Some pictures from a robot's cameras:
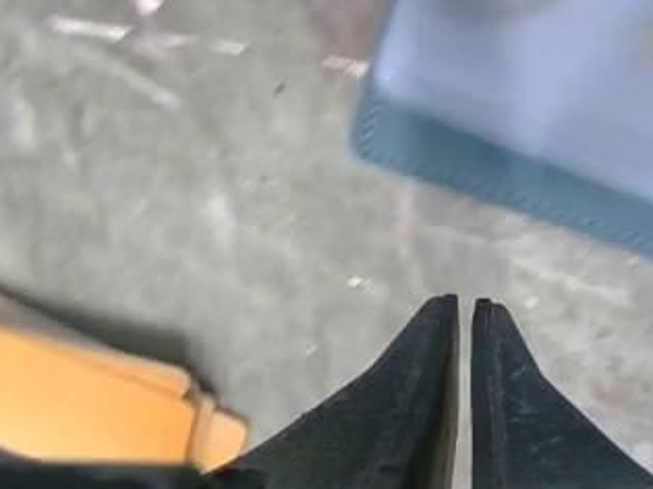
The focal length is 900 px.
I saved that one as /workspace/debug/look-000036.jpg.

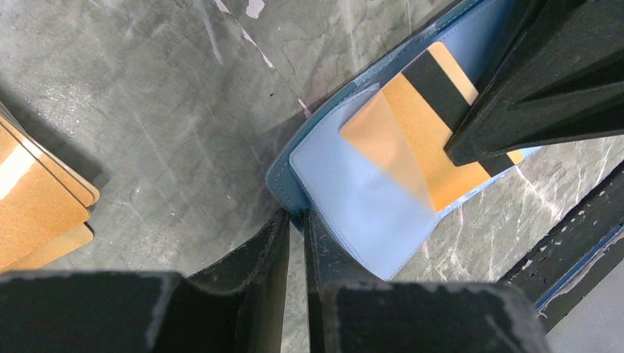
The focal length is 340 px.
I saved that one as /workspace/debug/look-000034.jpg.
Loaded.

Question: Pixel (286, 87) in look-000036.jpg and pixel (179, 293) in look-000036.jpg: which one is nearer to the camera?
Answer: pixel (286, 87) in look-000036.jpg

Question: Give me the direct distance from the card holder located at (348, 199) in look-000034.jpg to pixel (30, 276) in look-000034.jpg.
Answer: 130 millimeters

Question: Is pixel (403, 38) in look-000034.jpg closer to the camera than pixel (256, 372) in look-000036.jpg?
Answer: yes

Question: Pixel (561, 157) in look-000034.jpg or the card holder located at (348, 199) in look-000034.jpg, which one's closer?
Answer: the card holder located at (348, 199) in look-000034.jpg

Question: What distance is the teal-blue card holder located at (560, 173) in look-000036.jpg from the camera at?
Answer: 166 millimeters

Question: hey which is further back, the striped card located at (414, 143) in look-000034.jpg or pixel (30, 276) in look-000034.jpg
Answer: the striped card located at (414, 143) in look-000034.jpg

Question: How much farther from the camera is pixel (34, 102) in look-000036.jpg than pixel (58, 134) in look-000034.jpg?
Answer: 93 millimeters

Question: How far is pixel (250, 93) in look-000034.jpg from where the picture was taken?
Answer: 130 millimeters

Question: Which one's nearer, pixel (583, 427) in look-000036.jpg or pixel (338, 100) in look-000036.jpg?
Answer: pixel (583, 427) in look-000036.jpg

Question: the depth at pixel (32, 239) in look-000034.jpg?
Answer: 109 millimeters

